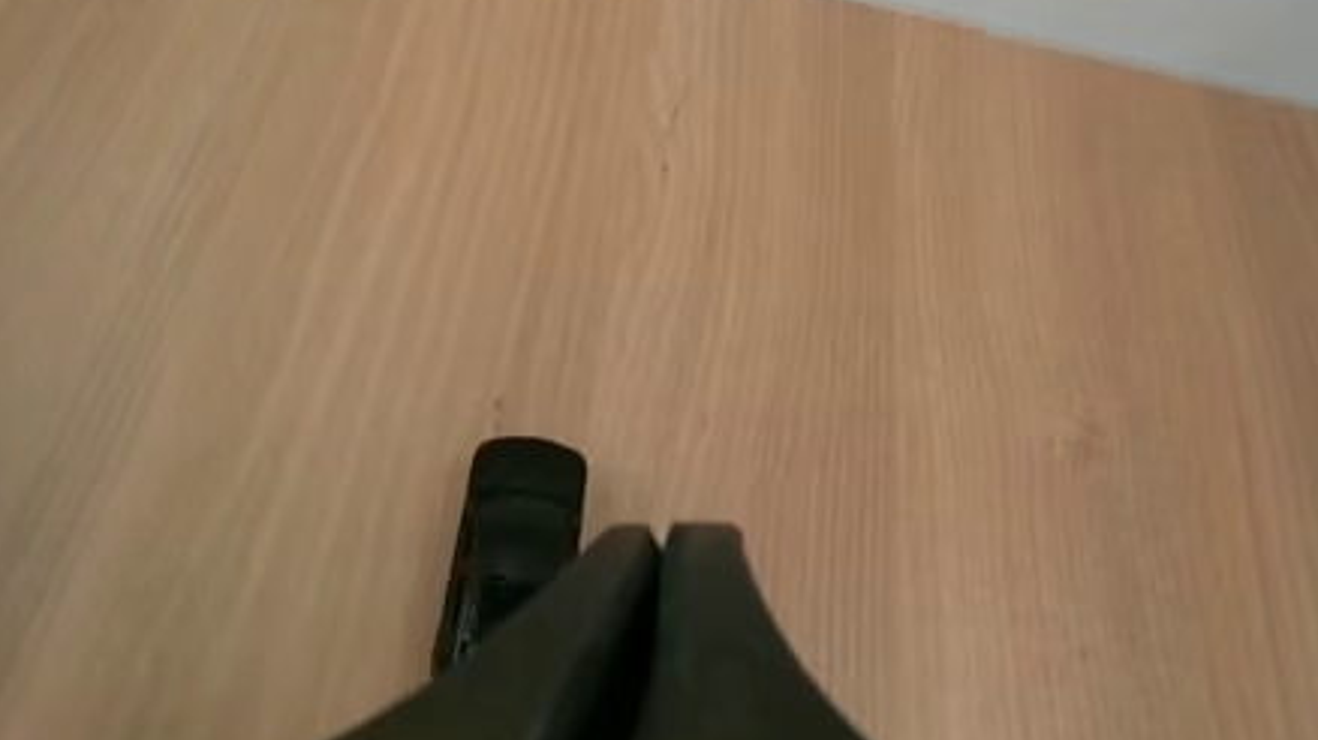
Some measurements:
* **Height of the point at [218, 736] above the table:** 0.0 inches
